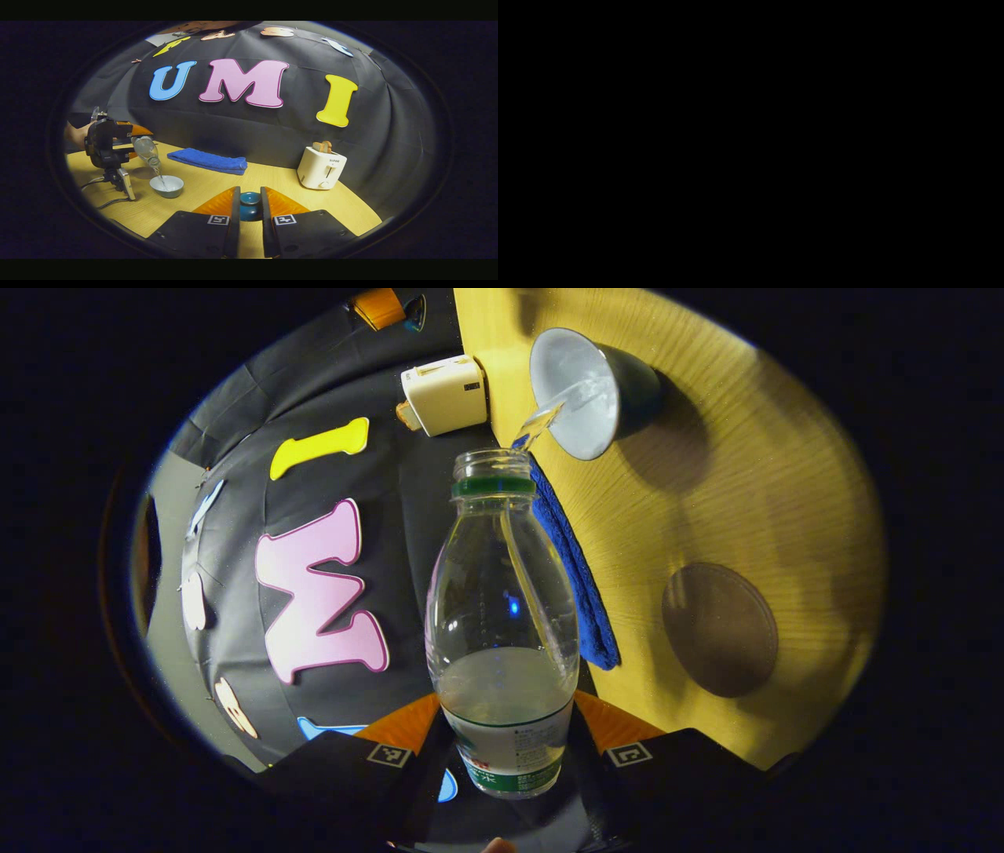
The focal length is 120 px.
**Question:** which one is more distant the surface at column 238, row 148 or the teacup lid at pixel column 249, row 206
**Answer:** the surface at column 238, row 148

**Question:** Given 60 centimetres, is the white toaster at pixel column 321, row 166 nearer the camera than that? Yes or no?
**Answer:** yes

**Question:** How far is the surface at column 178, row 118 from me, looking through this camera (cm)?
**Answer:** around 53.4 centimetres

**Question:** Depth reading at the surface at column 324, row 104 (cm)?
**Answer:** around 40.4 centimetres

**Question:** Say the depth of the surface at column 235, row 114. (Unit: cm)
**Answer:** around 48.9 centimetres

**Question:** Checking: how far is the surface at column 233, row 154 from my camera right now (cm)?
**Answer:** around 57.1 centimetres

**Question:** the camera and the surface at column 290, row 74 less than 80 centimetres apart? Yes or no?
**Answer:** yes

